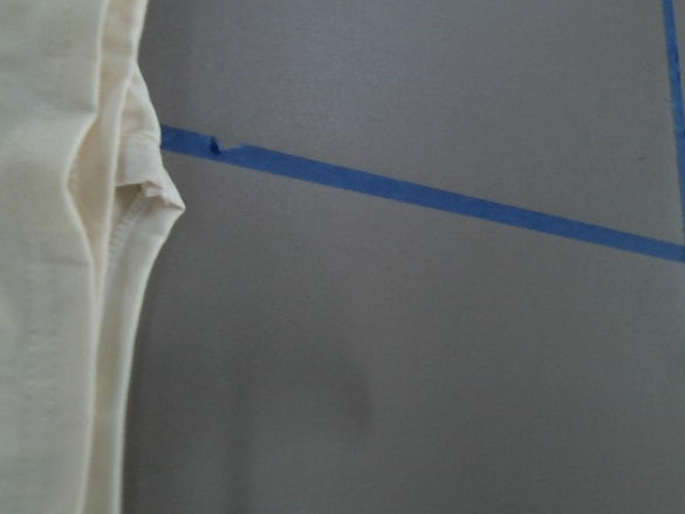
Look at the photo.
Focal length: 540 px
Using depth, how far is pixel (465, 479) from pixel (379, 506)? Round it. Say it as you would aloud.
Four centimetres.
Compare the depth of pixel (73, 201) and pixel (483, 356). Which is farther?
Pixel (483, 356).
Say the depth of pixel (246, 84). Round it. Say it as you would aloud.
Twenty-two centimetres.
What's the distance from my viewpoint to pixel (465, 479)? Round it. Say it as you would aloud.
Twenty-two centimetres.
